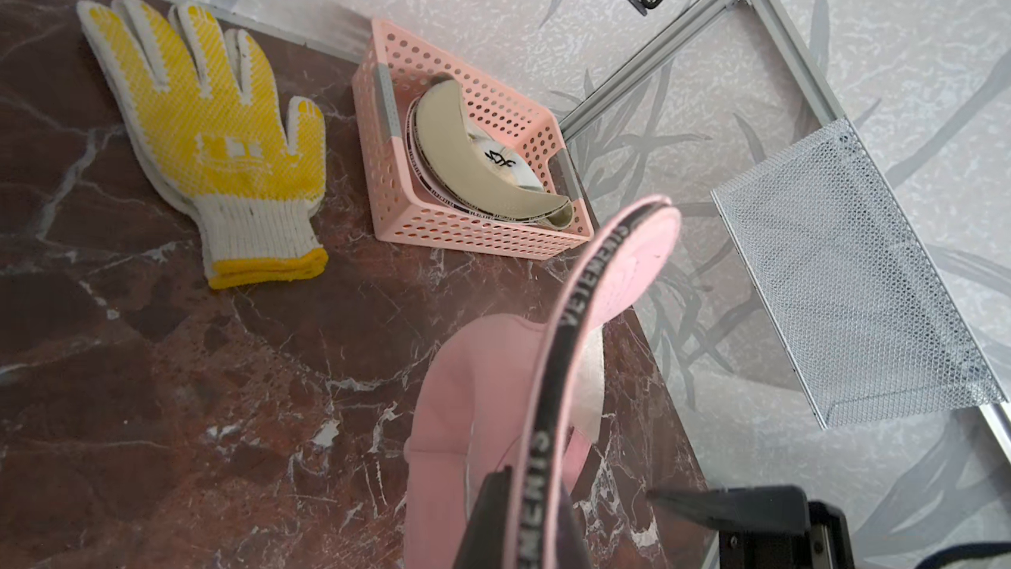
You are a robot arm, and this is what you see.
Which direction, right or left, gets the glove over to the basket at 412,217?
right

is a 94 millimeters opening between the fingers wide enough for the glove? Write 1 for yes and 0 for no.
0

